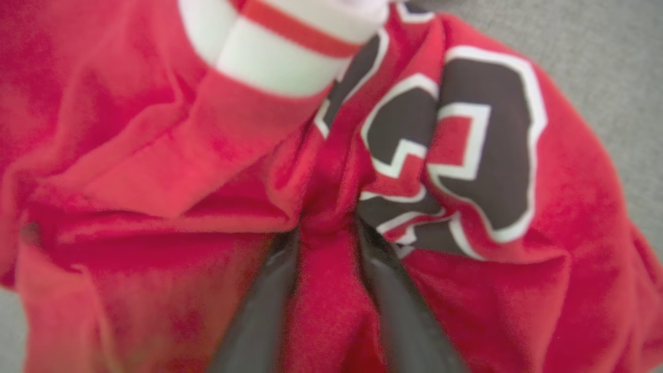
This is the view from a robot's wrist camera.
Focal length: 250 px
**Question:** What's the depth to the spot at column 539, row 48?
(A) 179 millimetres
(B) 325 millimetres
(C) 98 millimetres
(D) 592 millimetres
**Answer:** C

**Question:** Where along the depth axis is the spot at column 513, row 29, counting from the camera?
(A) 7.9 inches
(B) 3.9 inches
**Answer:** B

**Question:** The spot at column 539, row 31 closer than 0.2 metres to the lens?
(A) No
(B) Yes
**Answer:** B

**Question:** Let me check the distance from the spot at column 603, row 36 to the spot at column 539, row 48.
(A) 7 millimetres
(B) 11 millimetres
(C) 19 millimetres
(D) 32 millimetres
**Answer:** D

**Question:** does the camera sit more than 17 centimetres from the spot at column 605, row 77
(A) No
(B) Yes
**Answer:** A

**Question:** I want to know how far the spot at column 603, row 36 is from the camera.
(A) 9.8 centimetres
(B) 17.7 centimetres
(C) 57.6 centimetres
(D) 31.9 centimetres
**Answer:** A

